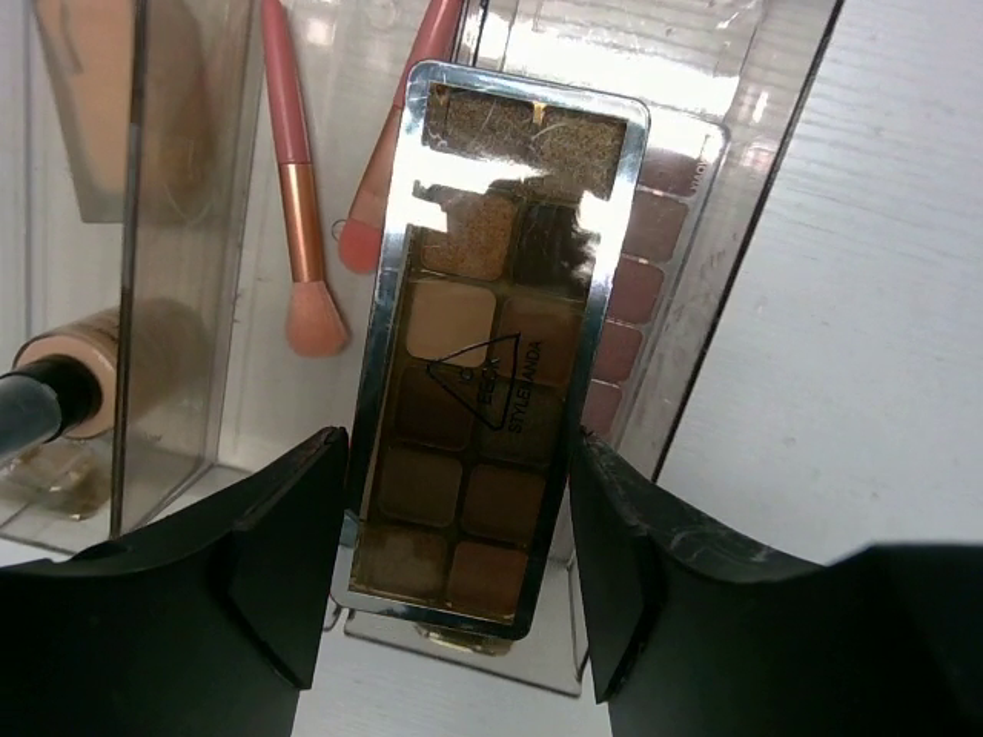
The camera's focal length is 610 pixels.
If I wanted my jaws lined up with the dark cap, how far would I slide sideways? Answer in millimeters. left: 117 millimeters
left or right for the mauve palette located at (642, 290) right
What left-right shift would put the TCP in line with the long brown eyeshadow palette located at (484, 337)? Answer in millimeters. right: 6 millimeters
Give the along-axis distance from the fingertip plane to the dark cap. Answer in millimeters. 29 millimeters
